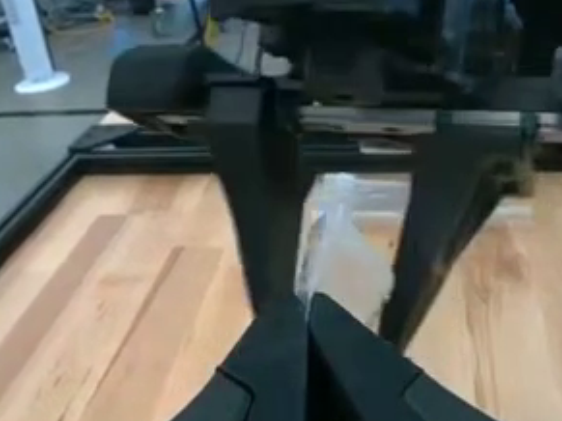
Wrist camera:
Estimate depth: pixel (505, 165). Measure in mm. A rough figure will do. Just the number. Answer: 181
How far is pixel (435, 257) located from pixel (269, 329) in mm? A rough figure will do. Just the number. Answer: 113
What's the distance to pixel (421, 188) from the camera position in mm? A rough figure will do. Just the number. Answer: 188
